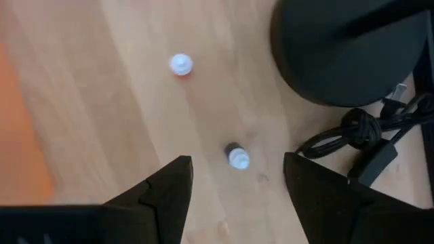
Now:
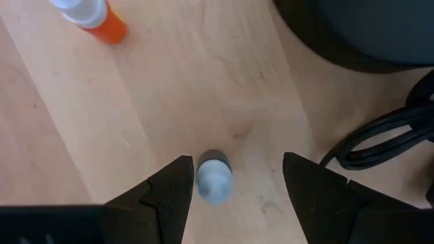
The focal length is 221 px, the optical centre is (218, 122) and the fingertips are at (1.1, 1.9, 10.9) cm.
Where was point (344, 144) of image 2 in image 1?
[307, 144]
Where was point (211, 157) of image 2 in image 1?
[236, 146]
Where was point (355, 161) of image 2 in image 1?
[312, 153]
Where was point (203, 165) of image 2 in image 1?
[233, 150]
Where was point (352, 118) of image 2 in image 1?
[312, 129]
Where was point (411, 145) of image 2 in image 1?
[340, 145]
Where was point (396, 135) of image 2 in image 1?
[333, 140]
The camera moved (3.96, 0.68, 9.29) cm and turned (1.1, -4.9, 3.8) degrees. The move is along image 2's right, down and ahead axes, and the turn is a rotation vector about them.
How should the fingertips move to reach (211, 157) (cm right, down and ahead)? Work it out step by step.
Same point in image 1: (236, 146)
Lens distortion: small
Without the rotation = (236, 146) rotated by (-1.1, 4.9, -3.8) degrees = (257, 149)
Parallax in x = 257 - 211 = 46 px
Pixels from centre = 257 - 218 = 39 px
Depth = (focal length · move right - pixels from centre · move ahead) / parallax = (221 · 3.96 - 39 · 9.29) / 46 = (875.16 - 362.31) / 46 = 512.85 / 46 = 11.1 cm
Right of the camera = (x - centre x) · depth / focal length = (211 - 218) · 11.1 / 221 = -0.4 cm
Down from the camera = (y - centre y) · depth / focal length = (157 - 122) · 11.1 / 221 = 1.8 cm
Offset = (right, down, depth) - fingertips = (-0.4, 1.8, 11.1) - (1.1, 1.9, 10.9) = (-1.5, -0.1, 0.2) cm
Is that point where the fingertips would close? yes
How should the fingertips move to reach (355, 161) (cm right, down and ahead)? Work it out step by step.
Same point in image 1: (312, 153)
Lens distortion: small, but the point shifts too little to triangulate reliably
Depth ≈ 11.7 cm
Right of the camera ≈ 7.4 cm
Down from the camera ≈ 2.1 cm
Offset = (right, down, depth) - fingertips = (7.4, 2.1, 11.7) - (1.1, 1.9, 10.9) = (6.3, 0.2, 0.8) cm
Is that point where the fingertips would close? no
